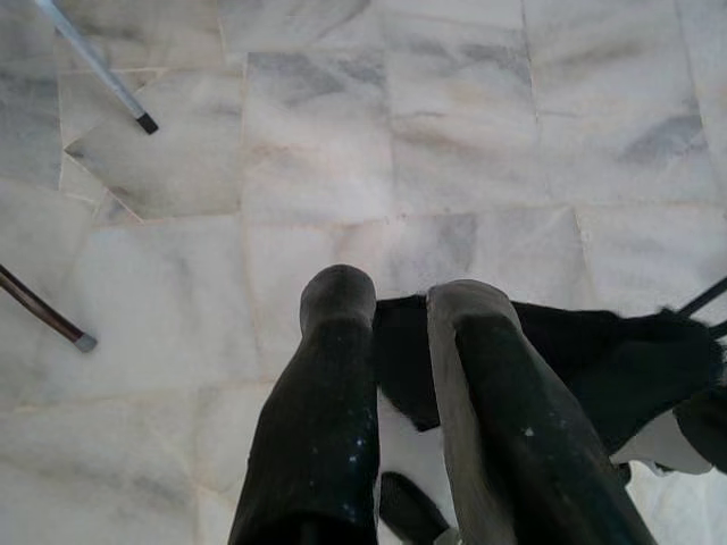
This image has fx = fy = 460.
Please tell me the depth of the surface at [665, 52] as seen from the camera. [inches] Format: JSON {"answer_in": 35.3}
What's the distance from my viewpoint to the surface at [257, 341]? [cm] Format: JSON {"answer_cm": 72.2}
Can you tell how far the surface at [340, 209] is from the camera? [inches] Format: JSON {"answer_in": 30.9}
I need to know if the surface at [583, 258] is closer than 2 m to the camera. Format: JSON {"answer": true}
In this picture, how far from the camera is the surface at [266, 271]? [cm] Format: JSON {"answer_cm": 75.1}
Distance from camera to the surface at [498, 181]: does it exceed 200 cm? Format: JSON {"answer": false}
